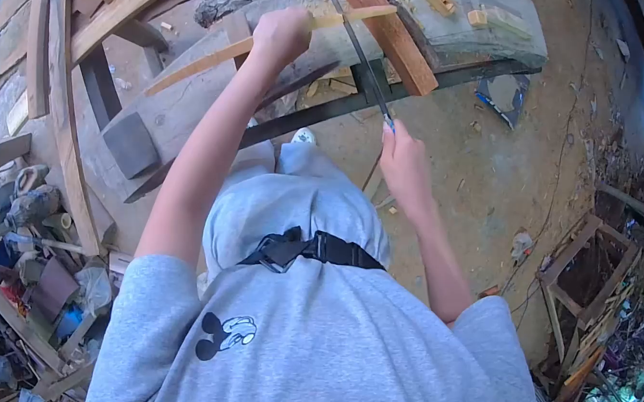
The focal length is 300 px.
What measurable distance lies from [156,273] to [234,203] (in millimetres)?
232

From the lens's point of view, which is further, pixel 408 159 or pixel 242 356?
pixel 408 159

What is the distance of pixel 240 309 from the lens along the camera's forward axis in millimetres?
230

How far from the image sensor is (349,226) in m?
0.389

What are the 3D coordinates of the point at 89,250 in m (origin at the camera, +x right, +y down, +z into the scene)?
(-0.477, 0.101, 0.467)

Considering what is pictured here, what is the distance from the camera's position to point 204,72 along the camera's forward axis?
0.415 metres

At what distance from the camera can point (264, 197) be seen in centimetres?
41.1

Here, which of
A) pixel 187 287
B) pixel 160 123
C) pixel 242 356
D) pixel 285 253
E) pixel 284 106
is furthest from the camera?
pixel 284 106

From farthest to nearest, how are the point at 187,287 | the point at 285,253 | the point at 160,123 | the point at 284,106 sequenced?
the point at 284,106 → the point at 160,123 → the point at 285,253 → the point at 187,287

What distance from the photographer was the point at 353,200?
1.466ft

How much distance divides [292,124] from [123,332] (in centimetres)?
46.7

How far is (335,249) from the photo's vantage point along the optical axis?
34.5 centimetres

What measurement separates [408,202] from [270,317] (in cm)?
21.0

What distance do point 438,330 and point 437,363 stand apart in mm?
42

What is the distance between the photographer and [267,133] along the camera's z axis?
54.9 cm

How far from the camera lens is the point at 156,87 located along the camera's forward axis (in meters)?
0.328

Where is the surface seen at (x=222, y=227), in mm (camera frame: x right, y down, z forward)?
(-137, 37, 391)

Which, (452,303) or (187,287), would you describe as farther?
(452,303)

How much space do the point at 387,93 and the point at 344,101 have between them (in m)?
0.091

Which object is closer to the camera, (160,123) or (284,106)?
(160,123)

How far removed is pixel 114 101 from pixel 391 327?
2.152ft

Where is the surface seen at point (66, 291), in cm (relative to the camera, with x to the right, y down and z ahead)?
(-117.8, 42.8, 95.0)

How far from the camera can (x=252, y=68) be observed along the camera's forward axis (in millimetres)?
304
